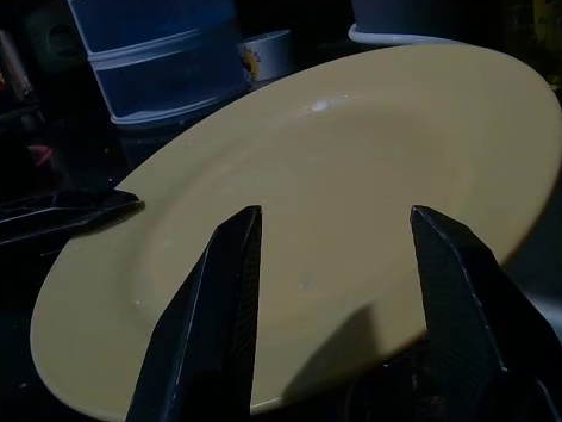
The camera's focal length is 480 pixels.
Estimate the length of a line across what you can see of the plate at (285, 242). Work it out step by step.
Real size ≈ 18.8 cm
Edge pixels: (37, 366), (558, 106)
Size in pixels = √((558 - 37)² + (366 - 106)²) = 582 px
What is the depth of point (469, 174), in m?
0.157
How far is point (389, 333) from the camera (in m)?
0.113
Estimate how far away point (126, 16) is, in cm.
65.1
